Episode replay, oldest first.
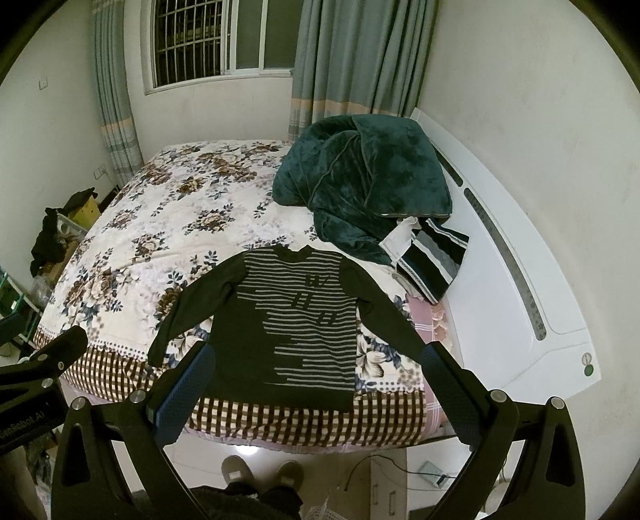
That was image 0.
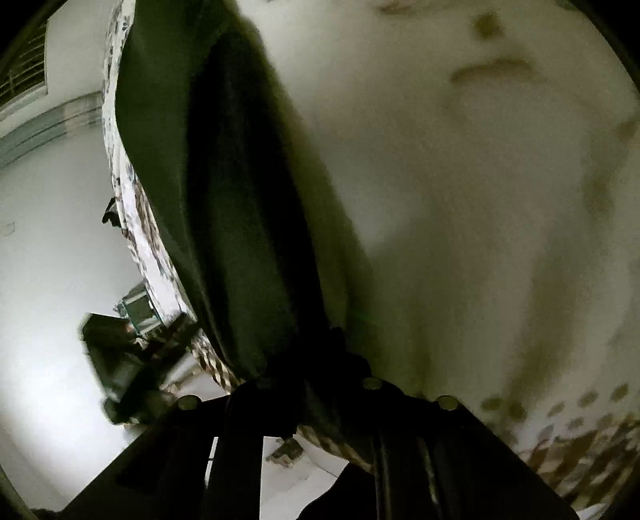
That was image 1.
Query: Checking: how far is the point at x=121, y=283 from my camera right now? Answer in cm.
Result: 158.8 cm.
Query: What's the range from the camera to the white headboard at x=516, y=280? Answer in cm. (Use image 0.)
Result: It's about 58.3 cm away.
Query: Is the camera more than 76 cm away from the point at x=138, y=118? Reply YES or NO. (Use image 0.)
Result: YES.
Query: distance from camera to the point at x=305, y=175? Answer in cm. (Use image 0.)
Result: Close to 106.7 cm.
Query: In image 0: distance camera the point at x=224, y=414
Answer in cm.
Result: That's 57.3 cm.
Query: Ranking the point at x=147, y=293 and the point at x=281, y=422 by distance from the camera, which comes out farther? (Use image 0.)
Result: It's the point at x=147, y=293.
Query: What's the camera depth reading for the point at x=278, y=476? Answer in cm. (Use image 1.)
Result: About 194.5 cm.
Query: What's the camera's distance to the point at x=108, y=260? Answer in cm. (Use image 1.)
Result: The depth is 153.0 cm.
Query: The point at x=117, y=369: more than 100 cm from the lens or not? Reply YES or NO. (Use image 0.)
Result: NO.
